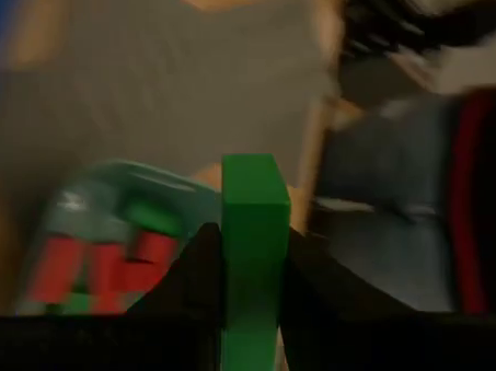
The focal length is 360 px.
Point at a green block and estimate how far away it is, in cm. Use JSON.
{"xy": [254, 192], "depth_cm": 8.5}
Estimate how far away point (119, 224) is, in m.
0.394
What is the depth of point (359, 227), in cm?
54.9
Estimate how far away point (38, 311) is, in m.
0.329
